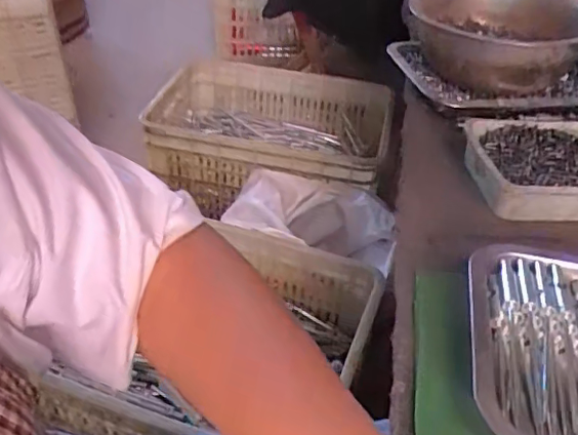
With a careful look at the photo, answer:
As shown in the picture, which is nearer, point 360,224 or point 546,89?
point 546,89

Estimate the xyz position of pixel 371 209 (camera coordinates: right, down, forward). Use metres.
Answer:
(0.152, -0.014, 1.054)

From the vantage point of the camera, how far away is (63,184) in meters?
0.272

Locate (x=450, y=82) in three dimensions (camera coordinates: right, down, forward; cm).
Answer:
(20.2, -16.8, 71.7)

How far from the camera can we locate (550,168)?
0.564 metres

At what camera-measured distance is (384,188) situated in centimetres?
114.1

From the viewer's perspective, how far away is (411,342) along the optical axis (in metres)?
0.428

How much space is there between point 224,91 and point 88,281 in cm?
118.5

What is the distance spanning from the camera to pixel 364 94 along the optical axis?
1370 mm

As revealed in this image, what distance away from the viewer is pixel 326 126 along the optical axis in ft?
4.848

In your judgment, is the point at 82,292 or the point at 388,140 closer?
the point at 82,292

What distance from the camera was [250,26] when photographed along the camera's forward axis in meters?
1.852

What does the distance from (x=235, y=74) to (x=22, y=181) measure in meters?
1.280

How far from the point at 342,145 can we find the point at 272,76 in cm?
24.5

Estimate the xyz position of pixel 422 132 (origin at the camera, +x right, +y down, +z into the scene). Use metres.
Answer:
(0.157, -0.099, 0.674)

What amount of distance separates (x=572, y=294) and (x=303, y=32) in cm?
148.0

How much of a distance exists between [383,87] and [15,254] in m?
1.212

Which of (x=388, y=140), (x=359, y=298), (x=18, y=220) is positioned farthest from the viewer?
(x=388, y=140)

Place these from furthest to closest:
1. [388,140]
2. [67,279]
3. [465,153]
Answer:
[388,140], [465,153], [67,279]

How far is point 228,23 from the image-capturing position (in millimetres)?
1923

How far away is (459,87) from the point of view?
2.321 ft

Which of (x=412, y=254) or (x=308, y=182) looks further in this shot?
(x=308, y=182)

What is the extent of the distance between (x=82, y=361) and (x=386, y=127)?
1149 millimetres
